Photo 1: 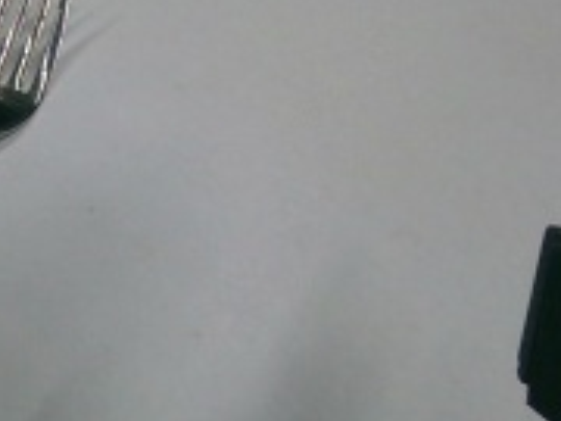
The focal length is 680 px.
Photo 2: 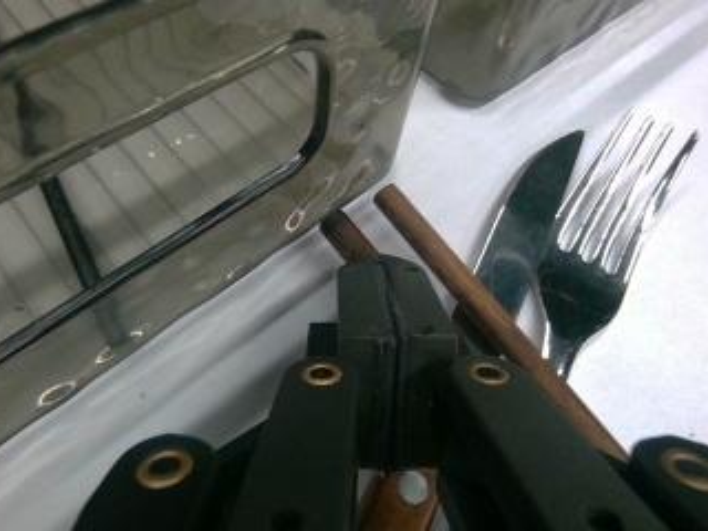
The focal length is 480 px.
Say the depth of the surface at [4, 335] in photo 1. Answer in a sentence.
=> It's about 13.4 centimetres away.
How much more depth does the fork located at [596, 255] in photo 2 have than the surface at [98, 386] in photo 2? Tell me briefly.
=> 2.7 centimetres behind.
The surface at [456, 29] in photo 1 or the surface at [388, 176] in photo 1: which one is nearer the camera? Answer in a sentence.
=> The surface at [388, 176] in photo 1 is closer to the camera.
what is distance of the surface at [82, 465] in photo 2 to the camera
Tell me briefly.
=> 10.0 centimetres, roughly.
